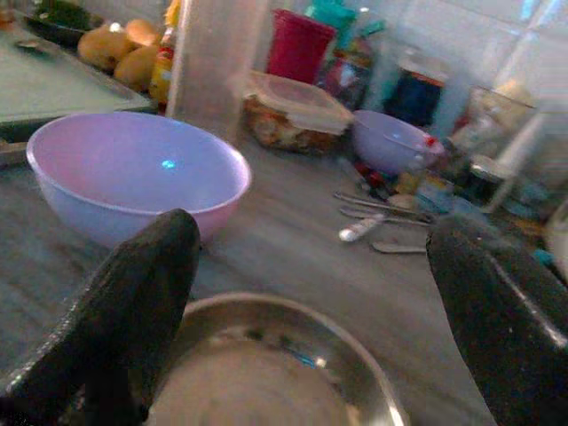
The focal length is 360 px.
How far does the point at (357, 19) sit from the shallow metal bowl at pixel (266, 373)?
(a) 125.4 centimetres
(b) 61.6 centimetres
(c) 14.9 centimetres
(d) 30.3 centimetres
(b)
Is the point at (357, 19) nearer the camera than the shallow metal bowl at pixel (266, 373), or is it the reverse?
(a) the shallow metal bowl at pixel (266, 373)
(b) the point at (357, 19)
(a)
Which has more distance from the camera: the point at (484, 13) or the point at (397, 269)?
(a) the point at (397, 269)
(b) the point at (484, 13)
(b)
